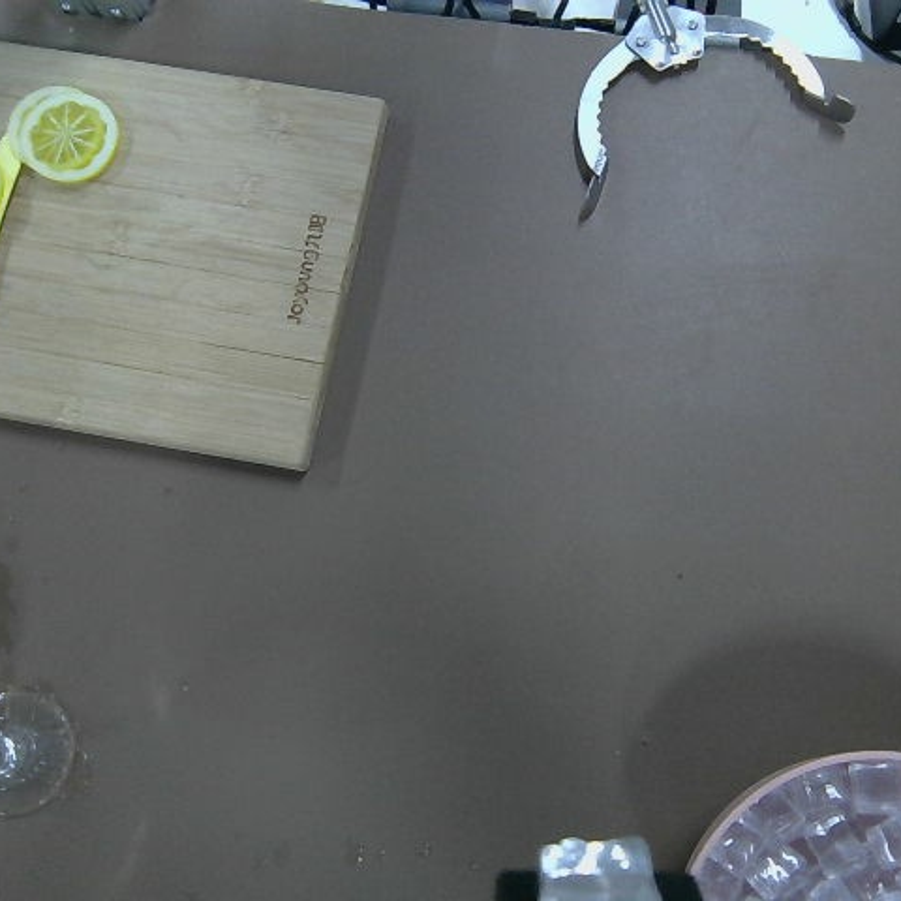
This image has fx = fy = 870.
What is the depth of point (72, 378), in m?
0.520
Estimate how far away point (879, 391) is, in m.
0.521
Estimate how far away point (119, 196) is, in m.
0.540
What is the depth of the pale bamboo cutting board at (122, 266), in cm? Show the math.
Actual size ≈ 23.9 cm
Endpoints: (96, 432), (154, 67)
Size in the image = √((154 − 96)² + (432 − 67)²) = 370 px
Depth = focal length × actual size ÷ size in the image = 870 × 23.9 ÷ 370 = 56.2 cm
